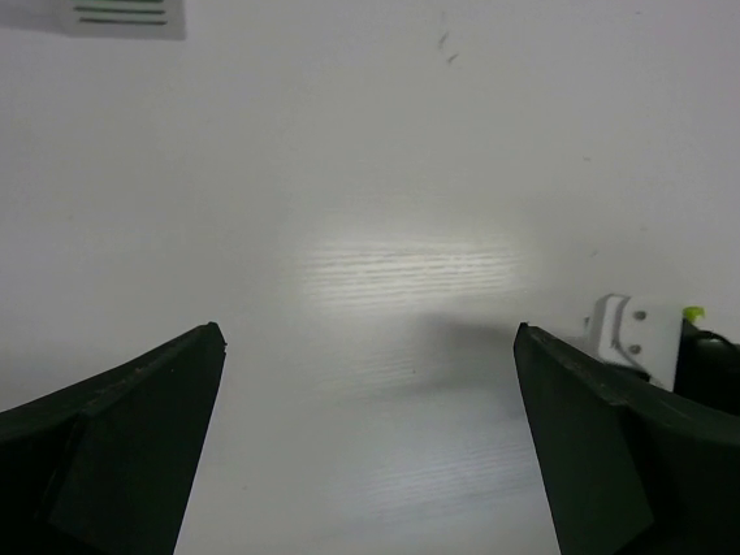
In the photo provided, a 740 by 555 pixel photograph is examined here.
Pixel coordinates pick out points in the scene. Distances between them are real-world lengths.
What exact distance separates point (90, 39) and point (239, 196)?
139 mm

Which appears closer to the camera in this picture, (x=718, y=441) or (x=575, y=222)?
(x=718, y=441)

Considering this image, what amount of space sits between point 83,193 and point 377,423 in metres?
0.258

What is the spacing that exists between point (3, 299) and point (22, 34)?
0.168 m

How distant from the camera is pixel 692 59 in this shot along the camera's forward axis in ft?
1.679

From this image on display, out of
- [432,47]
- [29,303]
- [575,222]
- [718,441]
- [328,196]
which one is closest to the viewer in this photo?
[718,441]

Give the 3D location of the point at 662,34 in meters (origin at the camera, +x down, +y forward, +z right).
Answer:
(-0.247, 0.500, 0.297)

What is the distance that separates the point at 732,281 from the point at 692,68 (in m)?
0.226

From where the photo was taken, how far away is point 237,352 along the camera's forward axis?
0.358 metres

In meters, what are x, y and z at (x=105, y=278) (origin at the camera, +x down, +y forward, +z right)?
(0.001, 0.336, -0.171)

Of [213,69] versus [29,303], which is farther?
[213,69]

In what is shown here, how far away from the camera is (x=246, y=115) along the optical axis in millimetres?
369

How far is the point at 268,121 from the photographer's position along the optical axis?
0.374 metres

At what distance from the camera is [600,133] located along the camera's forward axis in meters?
0.468

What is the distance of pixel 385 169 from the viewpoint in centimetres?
40.0

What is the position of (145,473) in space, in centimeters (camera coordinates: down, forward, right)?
(4.0, 10.5, -4.6)

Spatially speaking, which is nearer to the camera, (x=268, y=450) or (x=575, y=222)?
(x=268, y=450)

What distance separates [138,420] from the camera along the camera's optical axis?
0.102 m

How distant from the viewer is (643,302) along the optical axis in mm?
284

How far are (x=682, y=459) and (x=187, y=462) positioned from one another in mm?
108

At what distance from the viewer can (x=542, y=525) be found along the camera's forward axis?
426mm

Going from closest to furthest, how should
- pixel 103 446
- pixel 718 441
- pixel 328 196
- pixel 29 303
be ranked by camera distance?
1. pixel 718 441
2. pixel 103 446
3. pixel 29 303
4. pixel 328 196

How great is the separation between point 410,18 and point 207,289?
0.270 m
